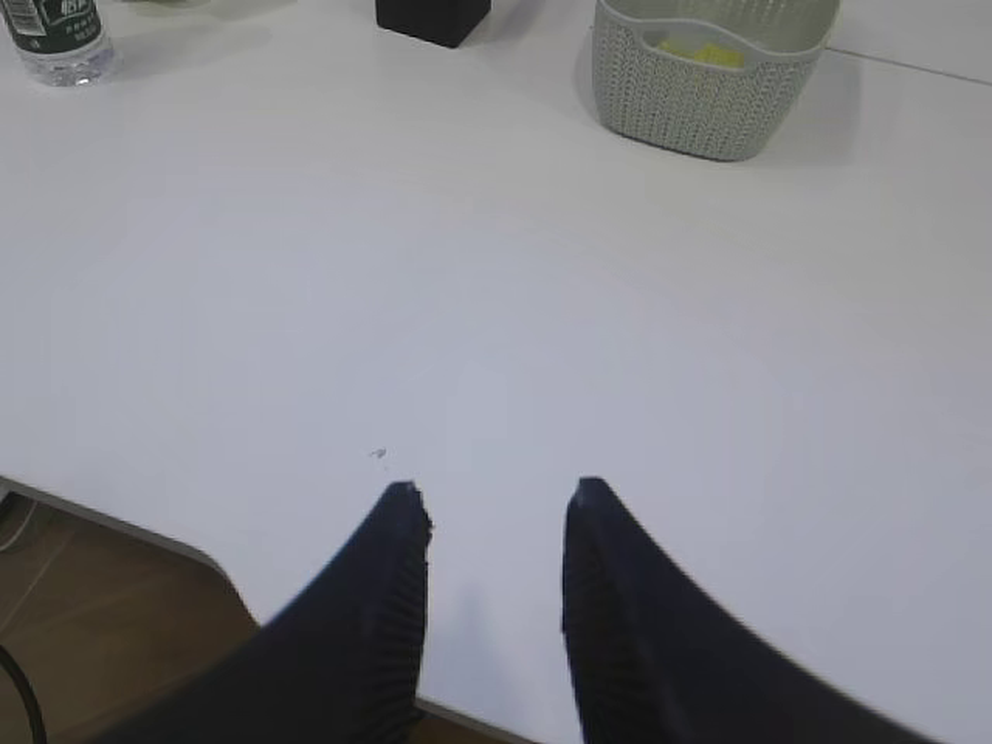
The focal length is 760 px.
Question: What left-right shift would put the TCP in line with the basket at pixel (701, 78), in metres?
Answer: Best guess: 0.142 m to the right.

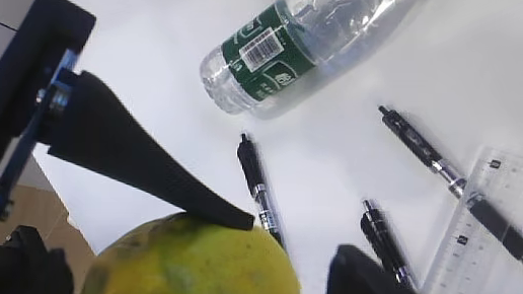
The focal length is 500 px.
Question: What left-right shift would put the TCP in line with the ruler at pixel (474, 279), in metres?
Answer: Best guess: 0.173 m to the right.

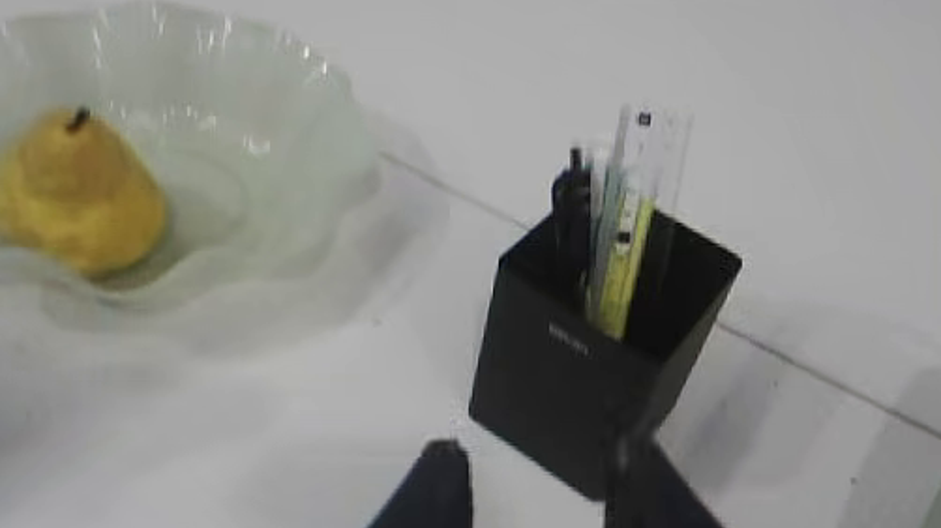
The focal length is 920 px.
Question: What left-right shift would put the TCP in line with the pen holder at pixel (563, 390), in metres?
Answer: Best guess: 0.015 m to the right.

